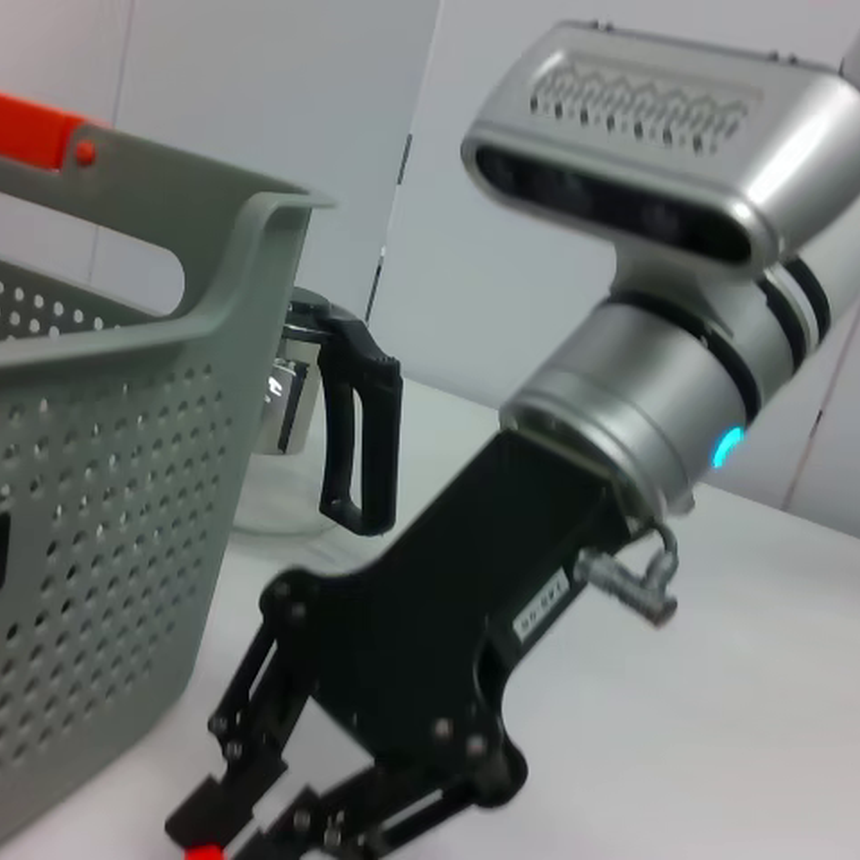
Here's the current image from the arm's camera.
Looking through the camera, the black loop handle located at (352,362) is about 540mm away.
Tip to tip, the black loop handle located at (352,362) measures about 109mm.
